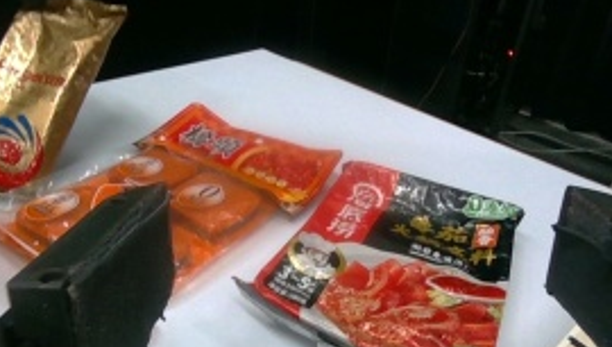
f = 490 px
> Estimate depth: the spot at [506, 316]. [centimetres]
32.2 cm or so.
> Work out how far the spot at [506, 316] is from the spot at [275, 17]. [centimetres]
Looks like 151.3 cm.
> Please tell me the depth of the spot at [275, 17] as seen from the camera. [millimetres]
Close to 1681 mm.
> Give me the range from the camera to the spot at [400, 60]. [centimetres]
The spot at [400, 60] sits about 162.2 cm away.
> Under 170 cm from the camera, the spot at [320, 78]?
Yes
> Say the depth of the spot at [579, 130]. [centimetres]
The spot at [579, 130] sits about 213.3 cm away.
